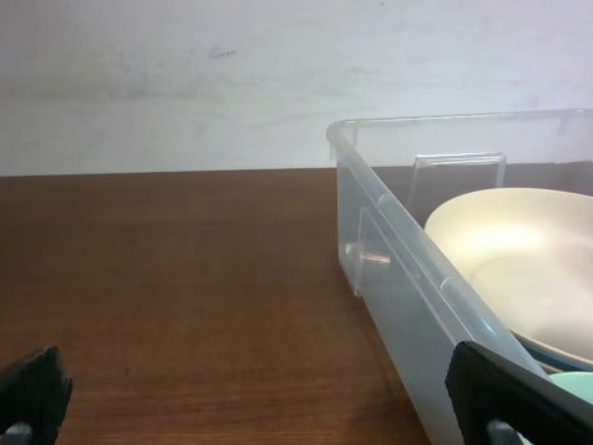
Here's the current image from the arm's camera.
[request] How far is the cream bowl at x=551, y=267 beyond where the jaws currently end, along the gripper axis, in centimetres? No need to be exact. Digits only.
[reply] 23
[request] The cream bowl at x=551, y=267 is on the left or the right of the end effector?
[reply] right
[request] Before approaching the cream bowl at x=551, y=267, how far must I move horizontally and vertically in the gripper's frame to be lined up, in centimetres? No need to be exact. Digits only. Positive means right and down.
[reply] (25, 12)
